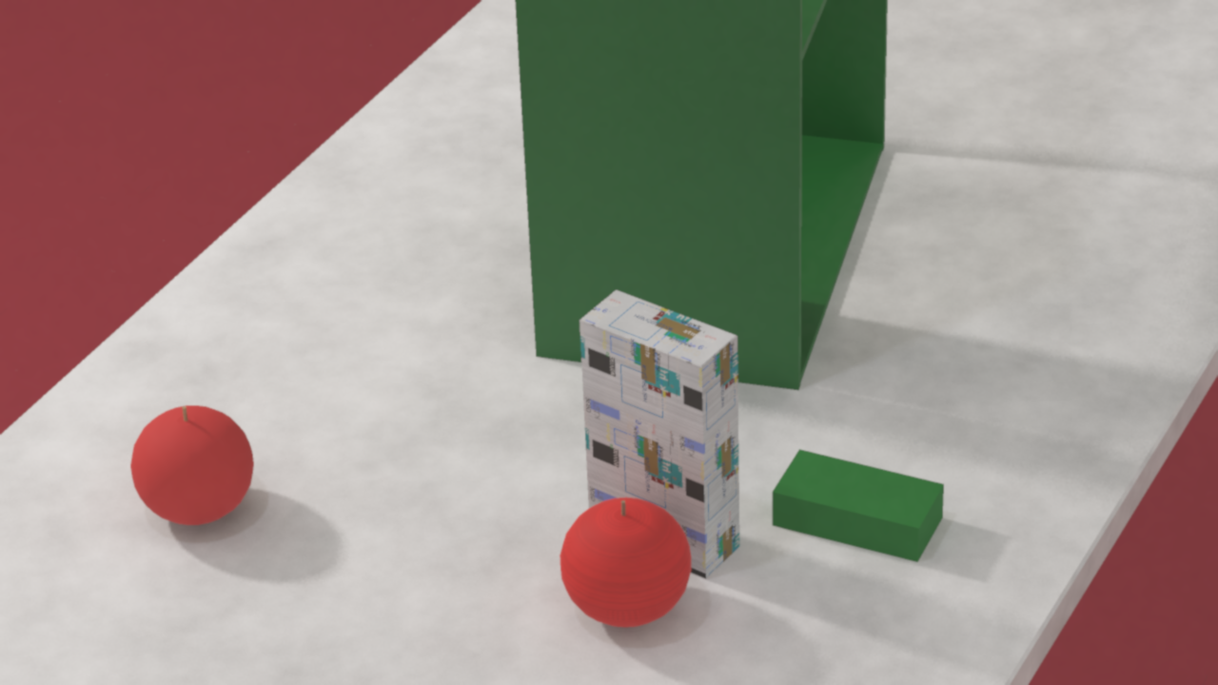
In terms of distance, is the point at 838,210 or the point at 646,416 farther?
the point at 838,210

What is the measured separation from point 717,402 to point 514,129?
551mm

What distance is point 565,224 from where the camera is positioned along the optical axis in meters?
2.001

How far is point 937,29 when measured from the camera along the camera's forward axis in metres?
2.409

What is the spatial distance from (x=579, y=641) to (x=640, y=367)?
17.0 cm

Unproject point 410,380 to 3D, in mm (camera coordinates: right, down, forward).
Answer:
(-133, 25, 2055)

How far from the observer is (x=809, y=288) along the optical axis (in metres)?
2.115

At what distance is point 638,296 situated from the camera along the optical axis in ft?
6.627

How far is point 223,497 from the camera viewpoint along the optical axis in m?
1.905

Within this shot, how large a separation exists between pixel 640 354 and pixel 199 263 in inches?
19.17

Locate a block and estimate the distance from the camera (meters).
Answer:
(857, 505), 1.887 meters

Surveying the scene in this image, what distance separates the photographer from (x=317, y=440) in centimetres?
200.5

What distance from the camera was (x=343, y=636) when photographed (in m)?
1.846

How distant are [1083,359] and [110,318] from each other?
1.524 metres

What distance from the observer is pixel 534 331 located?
2.096 metres

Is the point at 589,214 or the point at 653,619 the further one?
the point at 589,214

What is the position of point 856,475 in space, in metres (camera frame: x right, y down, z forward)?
(0.155, 0.083, 1.912)

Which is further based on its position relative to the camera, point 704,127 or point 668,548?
point 704,127
